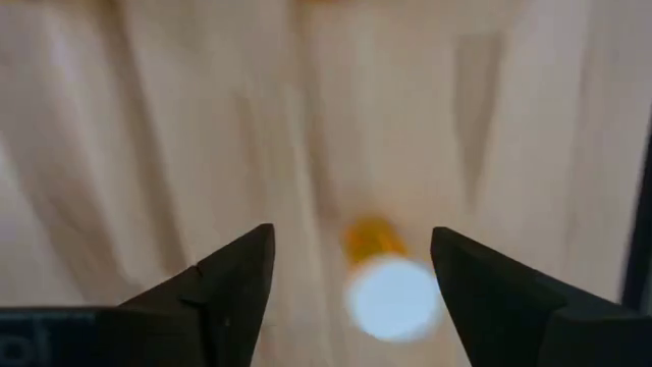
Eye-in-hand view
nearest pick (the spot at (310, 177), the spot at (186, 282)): spot at (186, 282)
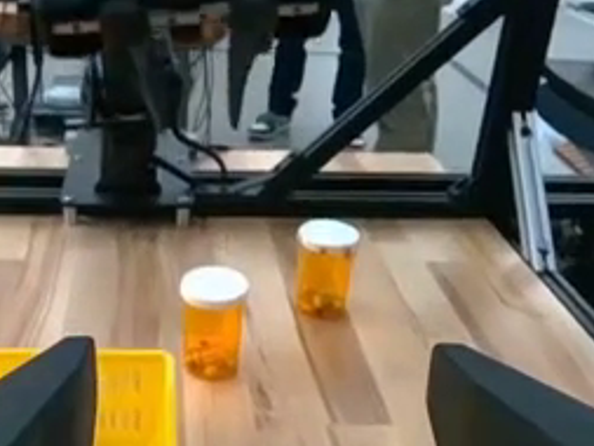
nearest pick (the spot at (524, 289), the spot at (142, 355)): spot at (142, 355)
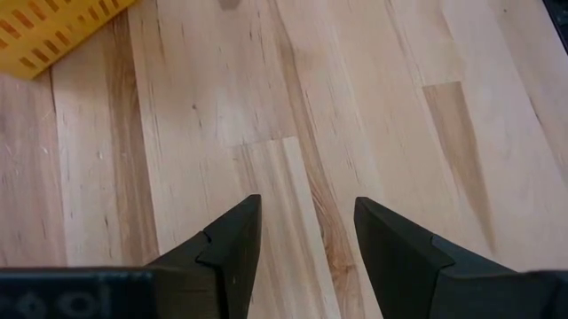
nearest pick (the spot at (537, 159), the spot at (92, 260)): spot at (92, 260)
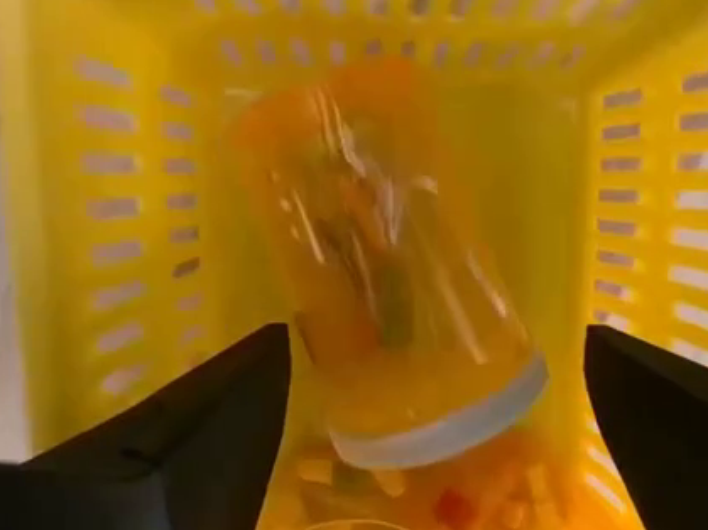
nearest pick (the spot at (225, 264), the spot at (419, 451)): spot at (419, 451)
